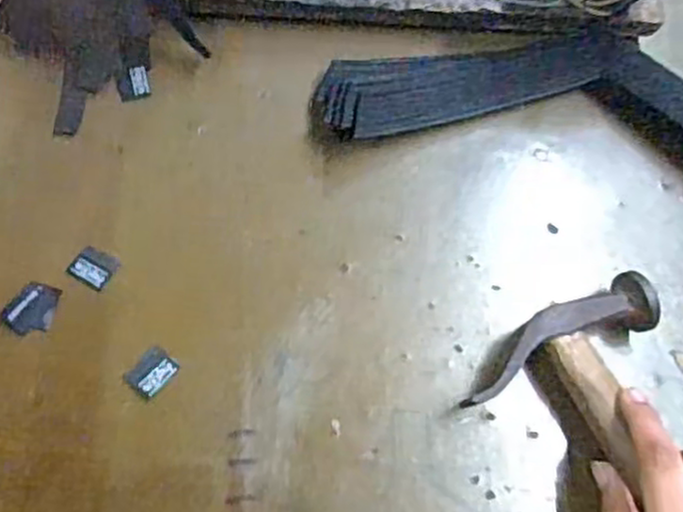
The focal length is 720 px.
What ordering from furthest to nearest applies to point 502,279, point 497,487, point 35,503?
1. point 502,279
2. point 497,487
3. point 35,503

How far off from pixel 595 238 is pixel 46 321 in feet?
1.070

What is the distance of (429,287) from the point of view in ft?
1.409

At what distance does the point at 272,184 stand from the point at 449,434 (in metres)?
0.172

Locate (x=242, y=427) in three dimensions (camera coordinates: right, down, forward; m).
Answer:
(-0.054, 0.089, 0.384)

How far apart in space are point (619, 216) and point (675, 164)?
5.6 centimetres

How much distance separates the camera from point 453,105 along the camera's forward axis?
1.517 feet

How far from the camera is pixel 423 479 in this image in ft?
1.288

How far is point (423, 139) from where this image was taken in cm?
46.3

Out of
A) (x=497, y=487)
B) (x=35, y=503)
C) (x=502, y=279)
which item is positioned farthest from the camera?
(x=502, y=279)

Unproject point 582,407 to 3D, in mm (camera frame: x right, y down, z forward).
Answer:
(124, 77, 401)

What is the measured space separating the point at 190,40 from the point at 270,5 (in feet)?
0.187

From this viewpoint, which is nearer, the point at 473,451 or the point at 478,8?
the point at 473,451

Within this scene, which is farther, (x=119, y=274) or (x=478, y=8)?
(x=478, y=8)

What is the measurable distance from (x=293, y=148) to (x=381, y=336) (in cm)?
12.7

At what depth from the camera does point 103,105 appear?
0.435 metres

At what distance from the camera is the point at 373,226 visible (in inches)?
17.17

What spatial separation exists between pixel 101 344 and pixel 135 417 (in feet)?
0.142

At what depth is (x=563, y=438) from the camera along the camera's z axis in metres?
0.403

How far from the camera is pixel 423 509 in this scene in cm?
38.7

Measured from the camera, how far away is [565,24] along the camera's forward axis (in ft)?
1.583

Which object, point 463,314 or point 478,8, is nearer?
point 463,314

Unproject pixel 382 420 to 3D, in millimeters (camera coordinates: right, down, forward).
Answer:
(20, 86, 397)
